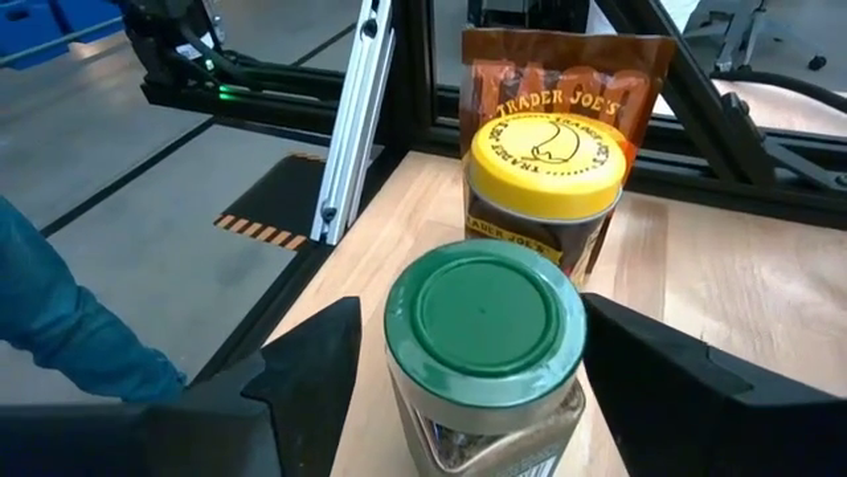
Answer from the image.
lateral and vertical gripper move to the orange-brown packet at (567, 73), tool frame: 5 centimetres right, then 6 centimetres up
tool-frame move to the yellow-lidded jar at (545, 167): 2 centimetres right, then 3 centimetres up, then 3 centimetres forward
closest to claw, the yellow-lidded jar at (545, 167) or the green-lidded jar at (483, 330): the green-lidded jar
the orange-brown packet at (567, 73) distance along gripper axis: 9 centimetres
